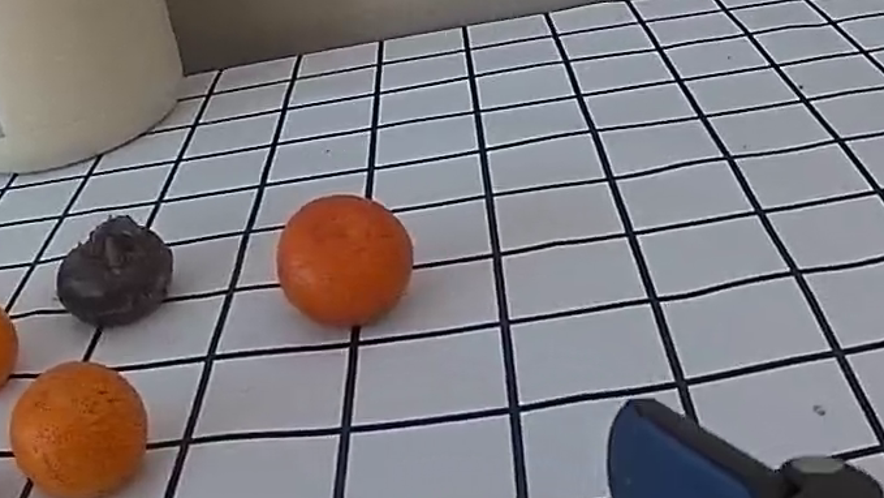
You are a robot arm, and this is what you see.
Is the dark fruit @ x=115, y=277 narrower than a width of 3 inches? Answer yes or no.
yes

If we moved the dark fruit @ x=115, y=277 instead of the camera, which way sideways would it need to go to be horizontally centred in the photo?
right

